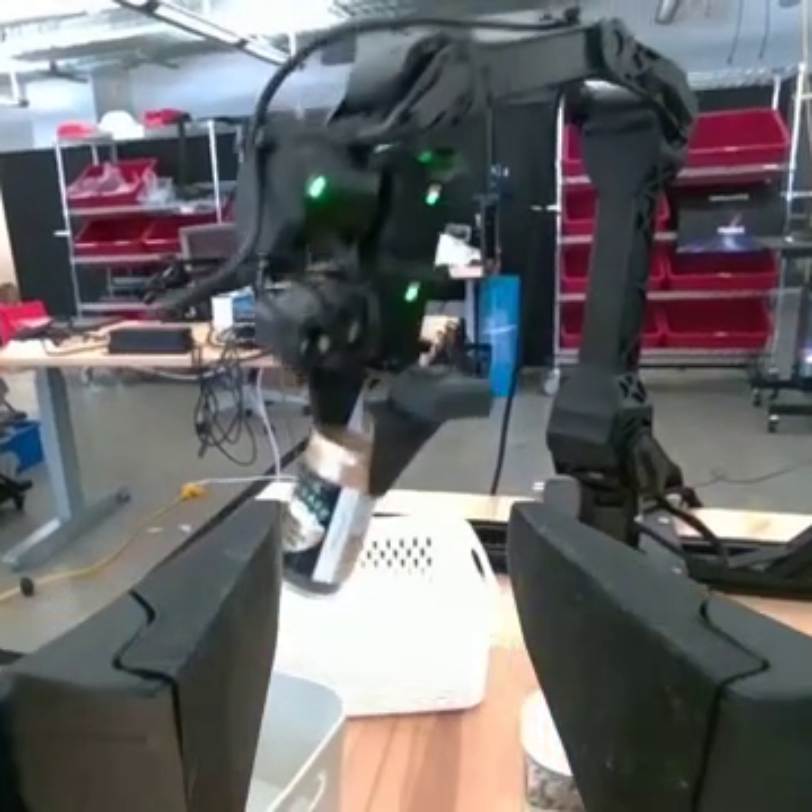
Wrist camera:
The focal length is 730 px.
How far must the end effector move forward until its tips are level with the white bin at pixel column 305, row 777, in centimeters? 16.7 cm or so.
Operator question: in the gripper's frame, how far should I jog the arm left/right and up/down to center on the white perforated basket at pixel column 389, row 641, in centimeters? You'd move 2.5 cm to the right and 24.6 cm down.
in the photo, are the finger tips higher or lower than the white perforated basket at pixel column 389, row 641 The finger tips are higher in the photo.
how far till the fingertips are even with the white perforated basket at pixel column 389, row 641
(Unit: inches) 11.7 in forward.
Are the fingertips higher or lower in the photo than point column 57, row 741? The fingertips are higher in the photo.
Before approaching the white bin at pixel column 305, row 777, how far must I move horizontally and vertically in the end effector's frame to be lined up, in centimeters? The sideways and vertical offset from the gripper's axis to the white bin at pixel column 305, row 777 is 2.4 cm to the left and 22.3 cm down.
